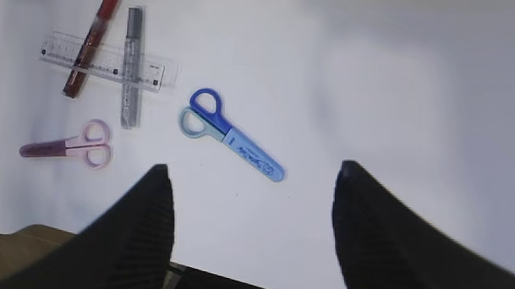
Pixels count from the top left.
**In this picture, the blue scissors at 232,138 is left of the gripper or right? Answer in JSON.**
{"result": "left"}

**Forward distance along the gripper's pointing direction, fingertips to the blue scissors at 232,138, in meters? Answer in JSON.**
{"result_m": 0.251}

